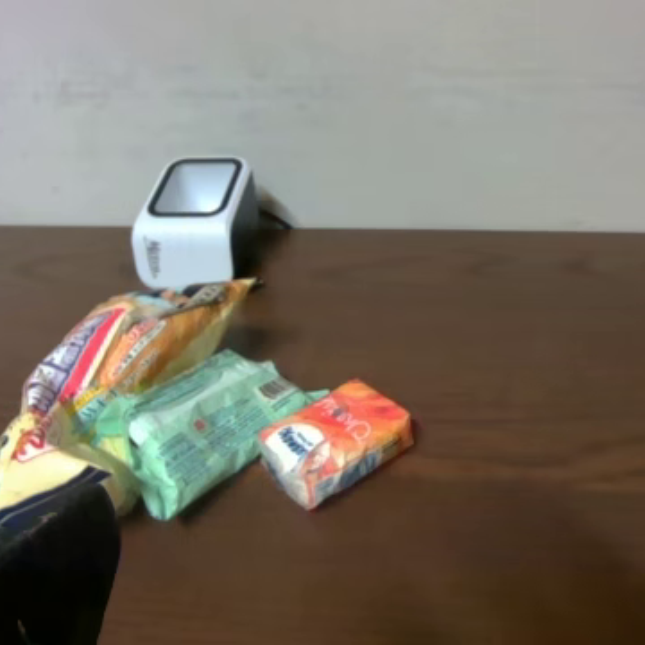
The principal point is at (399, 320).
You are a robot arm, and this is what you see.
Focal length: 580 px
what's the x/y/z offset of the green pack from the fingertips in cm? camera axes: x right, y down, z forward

(-10.9, 1.9, 21.2)

